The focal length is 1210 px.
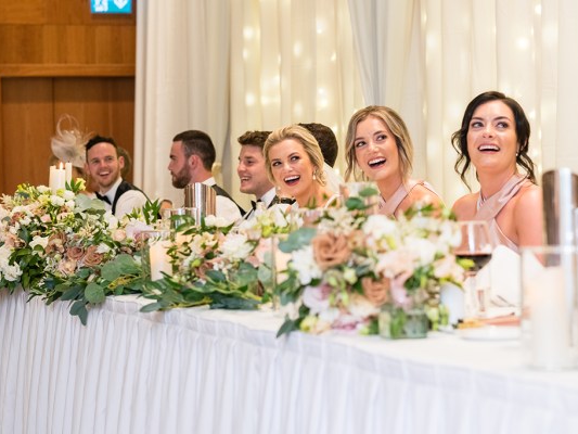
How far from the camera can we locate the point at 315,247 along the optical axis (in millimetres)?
2564

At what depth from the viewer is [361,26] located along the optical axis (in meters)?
7.12

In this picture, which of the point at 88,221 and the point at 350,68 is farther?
the point at 350,68

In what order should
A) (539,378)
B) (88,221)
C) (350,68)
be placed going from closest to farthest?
(539,378), (88,221), (350,68)

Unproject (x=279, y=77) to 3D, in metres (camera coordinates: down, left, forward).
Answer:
(-1.08, 0.08, 9.31)

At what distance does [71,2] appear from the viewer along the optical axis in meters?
11.4

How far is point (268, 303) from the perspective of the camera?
3360mm

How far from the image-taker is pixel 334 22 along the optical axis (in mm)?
8178

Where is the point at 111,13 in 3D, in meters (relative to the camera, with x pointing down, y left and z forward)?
(-1.94, 1.69, 11.50)

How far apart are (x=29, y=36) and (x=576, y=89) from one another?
7.54 metres

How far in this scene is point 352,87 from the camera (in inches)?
323

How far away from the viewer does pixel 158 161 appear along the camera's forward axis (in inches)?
399

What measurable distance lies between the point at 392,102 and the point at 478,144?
99.6 inches

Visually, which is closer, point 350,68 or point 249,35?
point 350,68

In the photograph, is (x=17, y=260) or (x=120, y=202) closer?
(x=17, y=260)

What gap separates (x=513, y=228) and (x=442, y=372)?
217 centimetres

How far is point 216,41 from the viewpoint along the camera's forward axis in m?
10.2

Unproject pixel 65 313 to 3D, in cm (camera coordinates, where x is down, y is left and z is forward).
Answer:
(34, 80, 432)

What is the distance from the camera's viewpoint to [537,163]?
6017 mm

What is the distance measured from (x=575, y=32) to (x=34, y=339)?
2459 mm

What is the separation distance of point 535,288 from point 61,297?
2465 mm

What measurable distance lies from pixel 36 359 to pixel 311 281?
2255mm

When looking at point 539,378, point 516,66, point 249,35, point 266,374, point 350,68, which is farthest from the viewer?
point 249,35
